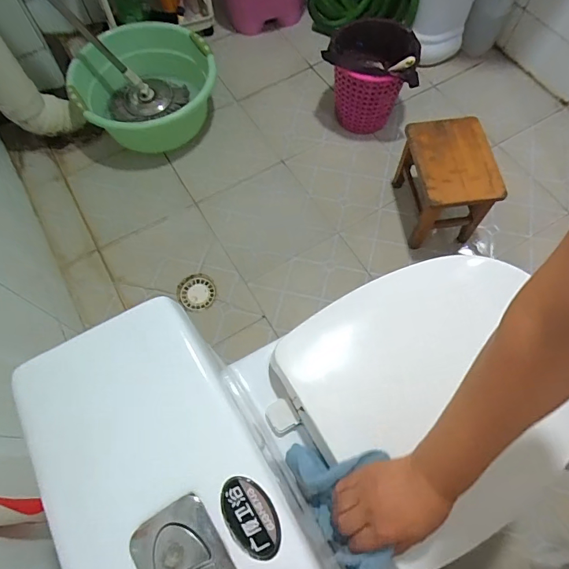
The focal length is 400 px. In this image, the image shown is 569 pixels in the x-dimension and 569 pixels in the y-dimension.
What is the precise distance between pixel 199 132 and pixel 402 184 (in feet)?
2.00

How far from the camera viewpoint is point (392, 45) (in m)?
1.04

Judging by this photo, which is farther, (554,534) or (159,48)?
(159,48)

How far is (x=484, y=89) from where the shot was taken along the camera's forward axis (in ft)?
4.36

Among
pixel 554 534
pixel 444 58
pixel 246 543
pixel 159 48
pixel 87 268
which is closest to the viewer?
pixel 246 543

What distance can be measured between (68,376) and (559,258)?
365 mm

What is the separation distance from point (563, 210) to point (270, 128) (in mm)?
861

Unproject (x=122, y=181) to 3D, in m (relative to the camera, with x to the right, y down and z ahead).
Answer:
(-0.478, -0.304, 1.190)

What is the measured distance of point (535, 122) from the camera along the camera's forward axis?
49.66 inches

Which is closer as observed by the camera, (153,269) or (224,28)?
(153,269)

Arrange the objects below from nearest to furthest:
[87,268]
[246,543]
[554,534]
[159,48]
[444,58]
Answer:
[246,543] → [554,534] → [87,268] → [159,48] → [444,58]

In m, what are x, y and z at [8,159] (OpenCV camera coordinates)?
(-0.801, -0.362, 1.172)

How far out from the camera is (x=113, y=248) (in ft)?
3.54

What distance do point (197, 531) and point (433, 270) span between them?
0.49 metres

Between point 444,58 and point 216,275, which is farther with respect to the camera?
point 444,58

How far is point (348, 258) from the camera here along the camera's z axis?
3.523 ft

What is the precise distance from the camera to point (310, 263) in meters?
1.07

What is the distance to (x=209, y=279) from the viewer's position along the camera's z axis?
42.16 inches

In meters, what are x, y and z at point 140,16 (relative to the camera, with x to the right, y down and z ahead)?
(-0.475, -0.885, 1.334)

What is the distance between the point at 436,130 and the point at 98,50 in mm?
932

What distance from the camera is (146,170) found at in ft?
3.95

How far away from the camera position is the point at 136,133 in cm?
109.5

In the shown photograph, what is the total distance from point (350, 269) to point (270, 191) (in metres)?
0.33
